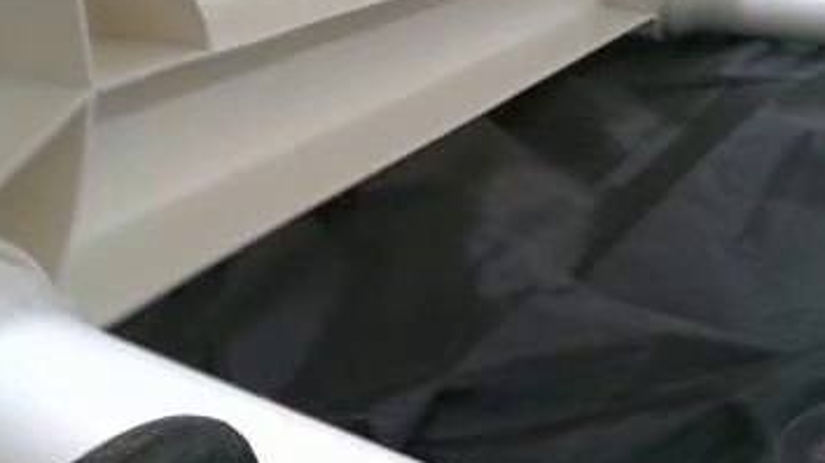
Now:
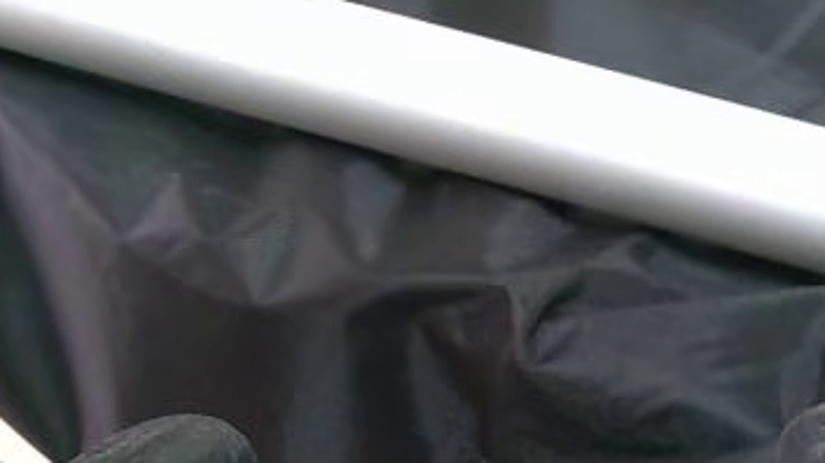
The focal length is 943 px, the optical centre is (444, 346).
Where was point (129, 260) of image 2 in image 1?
out of view
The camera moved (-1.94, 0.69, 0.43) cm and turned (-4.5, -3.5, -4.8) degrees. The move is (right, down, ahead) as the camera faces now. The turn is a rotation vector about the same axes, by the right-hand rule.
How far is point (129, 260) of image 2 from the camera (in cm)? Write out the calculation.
In image 1: out of view, so can't triangulate
Estimated depth ≈ 19.3 cm
